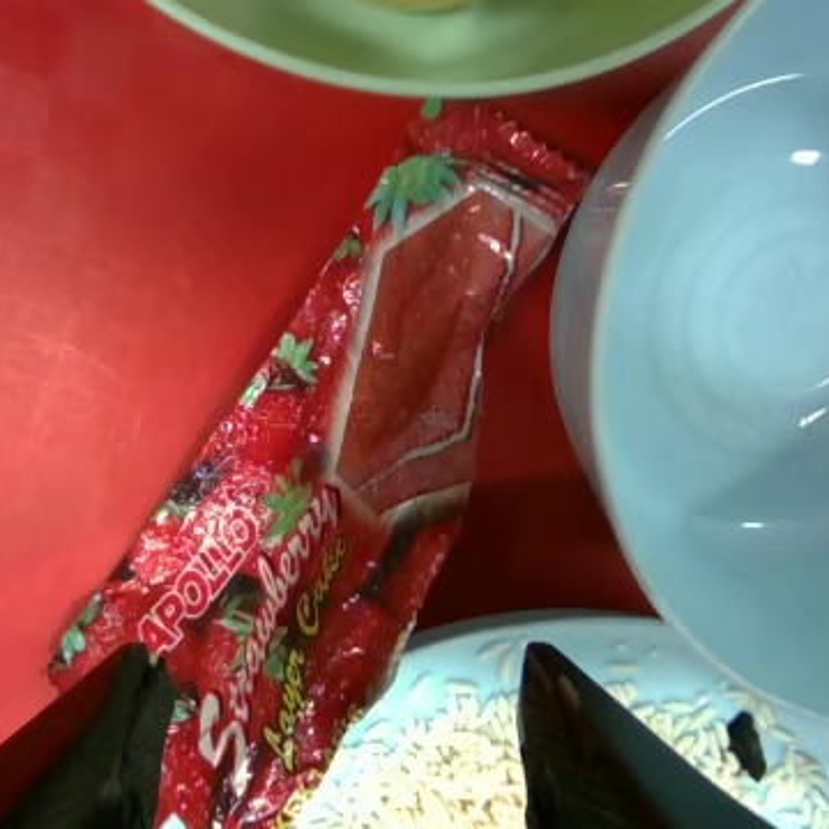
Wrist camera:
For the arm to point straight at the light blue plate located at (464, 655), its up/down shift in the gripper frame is 4cm down.
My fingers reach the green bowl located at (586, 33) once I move 3cm to the right, 7cm up and 4cm forward.
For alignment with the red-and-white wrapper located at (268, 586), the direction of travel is left.
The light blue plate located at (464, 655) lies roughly 6cm from the fingertips.
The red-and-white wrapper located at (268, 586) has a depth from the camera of 14cm.
